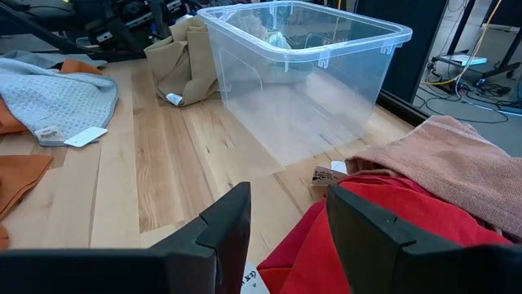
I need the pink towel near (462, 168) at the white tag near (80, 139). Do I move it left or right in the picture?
Left.
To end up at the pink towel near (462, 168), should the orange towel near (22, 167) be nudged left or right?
Right.
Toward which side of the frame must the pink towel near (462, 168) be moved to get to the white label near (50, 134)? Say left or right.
Left.
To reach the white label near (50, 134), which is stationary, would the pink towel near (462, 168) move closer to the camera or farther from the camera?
Farther.
